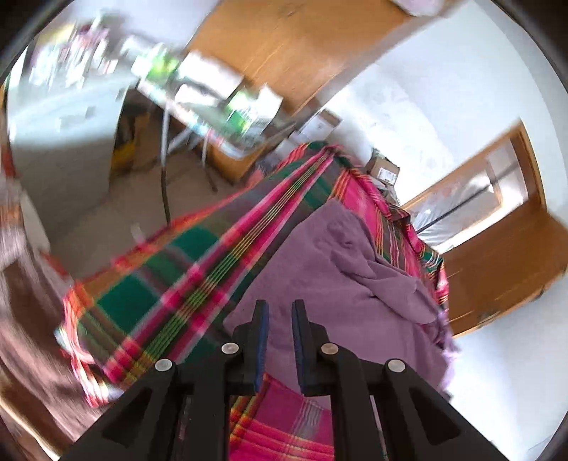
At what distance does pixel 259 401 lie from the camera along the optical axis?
138mm

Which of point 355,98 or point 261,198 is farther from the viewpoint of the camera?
point 355,98

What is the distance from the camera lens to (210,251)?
0.574 ft

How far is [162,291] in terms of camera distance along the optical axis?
0.134m

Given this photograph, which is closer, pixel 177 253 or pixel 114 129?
pixel 177 253

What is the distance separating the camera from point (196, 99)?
0.476 metres

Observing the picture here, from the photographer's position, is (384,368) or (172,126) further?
(172,126)

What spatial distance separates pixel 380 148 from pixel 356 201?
1173 mm

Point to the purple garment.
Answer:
[320,270]

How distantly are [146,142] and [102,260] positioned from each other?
0.753 metres

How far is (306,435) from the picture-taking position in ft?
0.460

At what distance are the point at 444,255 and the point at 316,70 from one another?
6.707 ft

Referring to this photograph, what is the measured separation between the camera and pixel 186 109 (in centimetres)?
44.1

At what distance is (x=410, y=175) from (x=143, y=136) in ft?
5.911

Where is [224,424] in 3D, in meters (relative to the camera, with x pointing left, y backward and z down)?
(0.015, -0.043, 0.047)

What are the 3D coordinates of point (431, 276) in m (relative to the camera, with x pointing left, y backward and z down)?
(-0.592, -0.711, 0.107)

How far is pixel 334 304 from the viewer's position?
22.7 centimetres

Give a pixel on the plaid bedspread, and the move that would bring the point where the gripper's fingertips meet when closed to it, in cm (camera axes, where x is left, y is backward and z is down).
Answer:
(149, 294), offset (9.0, 0.3, -0.4)

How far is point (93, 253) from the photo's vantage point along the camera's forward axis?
1.956 ft
